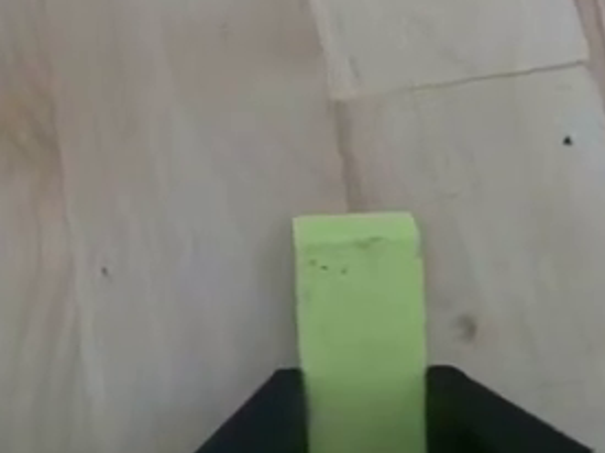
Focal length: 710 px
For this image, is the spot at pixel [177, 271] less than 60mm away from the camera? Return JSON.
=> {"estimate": false}
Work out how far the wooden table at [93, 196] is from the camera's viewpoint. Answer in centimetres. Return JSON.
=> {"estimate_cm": 10.8}
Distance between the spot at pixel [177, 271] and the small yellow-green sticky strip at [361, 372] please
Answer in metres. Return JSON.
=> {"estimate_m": 0.031}
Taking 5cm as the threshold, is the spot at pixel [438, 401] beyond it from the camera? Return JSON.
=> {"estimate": true}
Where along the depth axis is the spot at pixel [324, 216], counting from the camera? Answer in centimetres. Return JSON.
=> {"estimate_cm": 10.4}
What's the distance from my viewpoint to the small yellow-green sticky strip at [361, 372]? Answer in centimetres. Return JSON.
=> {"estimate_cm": 9.8}
